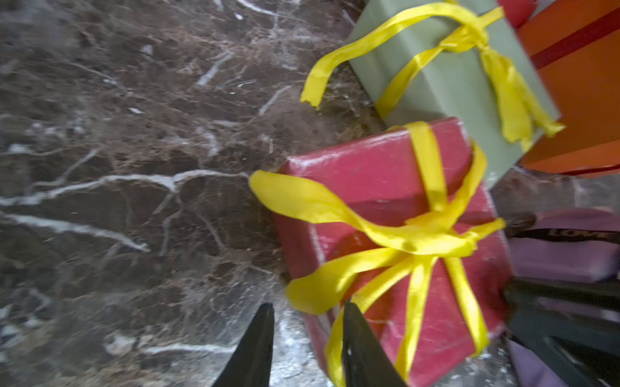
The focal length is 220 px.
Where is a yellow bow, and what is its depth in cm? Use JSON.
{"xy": [414, 243], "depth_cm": 10.5}
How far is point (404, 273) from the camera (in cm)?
10.9
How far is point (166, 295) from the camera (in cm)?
15.0
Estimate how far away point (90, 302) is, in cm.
13.8
